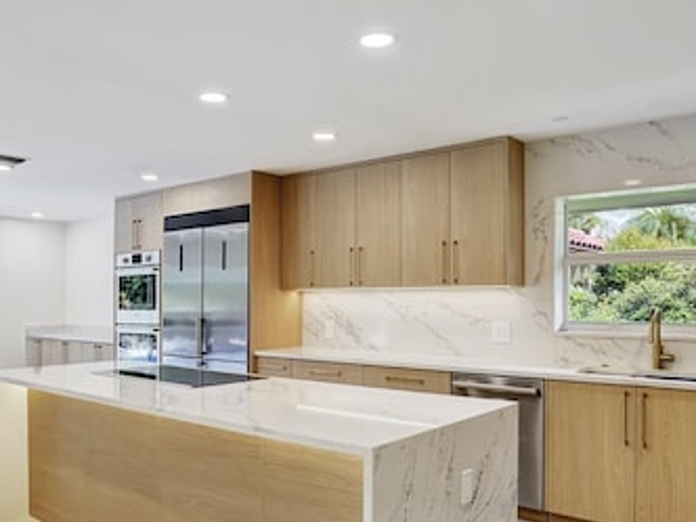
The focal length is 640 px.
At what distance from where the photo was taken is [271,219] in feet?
17.5

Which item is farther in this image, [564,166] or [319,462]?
[564,166]

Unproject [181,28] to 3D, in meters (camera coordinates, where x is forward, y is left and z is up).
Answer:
(2.48, 0.65, 0.89)

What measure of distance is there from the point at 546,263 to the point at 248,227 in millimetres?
2282

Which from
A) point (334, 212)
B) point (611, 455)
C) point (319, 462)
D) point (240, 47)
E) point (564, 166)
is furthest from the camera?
point (334, 212)

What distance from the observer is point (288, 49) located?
2712 millimetres

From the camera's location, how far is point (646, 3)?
239 cm

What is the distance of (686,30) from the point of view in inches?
104

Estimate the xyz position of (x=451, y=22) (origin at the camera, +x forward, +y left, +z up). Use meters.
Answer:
(2.49, -0.38, 0.89)

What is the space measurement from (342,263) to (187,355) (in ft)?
5.54

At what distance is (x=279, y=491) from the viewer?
91.9 inches

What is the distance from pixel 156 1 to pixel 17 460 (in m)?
2.78

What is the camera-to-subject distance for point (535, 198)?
14.4 ft

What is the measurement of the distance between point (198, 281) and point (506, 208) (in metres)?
2.70

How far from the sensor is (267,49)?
271cm

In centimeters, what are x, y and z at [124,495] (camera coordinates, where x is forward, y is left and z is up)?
(294, 108, -113)

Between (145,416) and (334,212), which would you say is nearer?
(145,416)

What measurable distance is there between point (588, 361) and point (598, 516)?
989 millimetres

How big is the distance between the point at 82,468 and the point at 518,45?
2910mm

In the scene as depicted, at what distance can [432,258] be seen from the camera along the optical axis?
450 centimetres

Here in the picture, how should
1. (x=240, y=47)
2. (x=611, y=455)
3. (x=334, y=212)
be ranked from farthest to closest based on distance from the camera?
(x=334, y=212), (x=611, y=455), (x=240, y=47)

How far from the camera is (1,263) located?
755 centimetres

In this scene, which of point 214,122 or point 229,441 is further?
point 214,122
